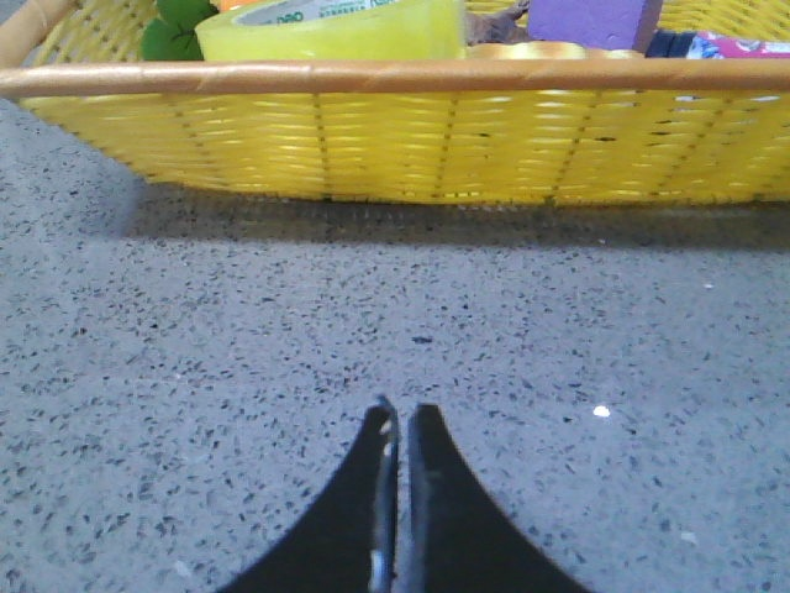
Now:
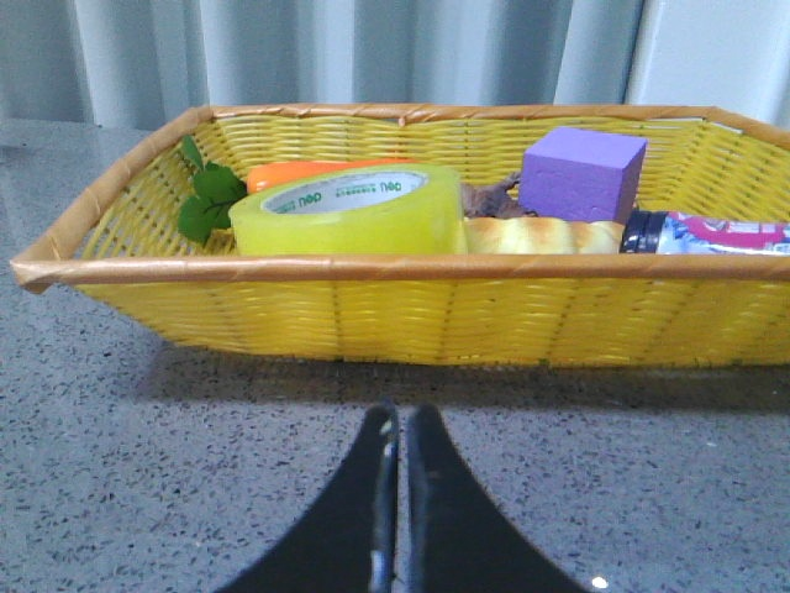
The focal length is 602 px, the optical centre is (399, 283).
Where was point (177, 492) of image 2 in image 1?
[154, 327]
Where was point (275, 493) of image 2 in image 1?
[261, 328]
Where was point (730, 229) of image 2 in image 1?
[765, 49]
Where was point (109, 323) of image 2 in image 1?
[74, 161]
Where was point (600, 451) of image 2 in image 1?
[606, 287]
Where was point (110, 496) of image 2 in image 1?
[82, 330]
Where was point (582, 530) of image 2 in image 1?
[584, 362]
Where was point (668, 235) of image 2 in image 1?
[695, 56]
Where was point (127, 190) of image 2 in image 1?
[80, 6]
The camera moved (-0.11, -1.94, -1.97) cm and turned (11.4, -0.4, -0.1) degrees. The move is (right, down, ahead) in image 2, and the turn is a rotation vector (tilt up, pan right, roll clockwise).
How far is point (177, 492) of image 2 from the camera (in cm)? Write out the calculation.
In image 1: (154, 327)
Lens distortion: small
Corrected for the turn = (154, 327) rotated by (-11.4, 0.4, 0.1) degrees = (150, 450)
Parallax in y = 450 − 492 = -42 px
Pixels from centre = 450 − 283 = 167 px
Depth = (focal length × move down − pixels from centre × move ahead) ÷ parallax = (602 × (-1.94) − 167 × (-1.97)) ÷ (-42) = (-1167.88 − (-328.99)) ÷ (-42) = -838.89 ÷ (-42) = 20.0 cm
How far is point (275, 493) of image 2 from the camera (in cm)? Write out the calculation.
In image 1: (261, 328)
Lens distortion: small
Corrected for the turn = (261, 328) rotated by (-11.4, 0.4, 0.1) degrees = (260, 452)
Parallax in y = 452 − 493 = -41 px
Pixels from centre = 452 − 283 = 169 px
Depth = (focal length × move down − pixels from centre × move ahead) ÷ parallax = (602 × (-1.94) − 169 × (-1.97)) ÷ (-41) = (-1167.88 − (-332.93)) ÷ (-41) = -834.95 ÷ (-41) = 20.4 cm
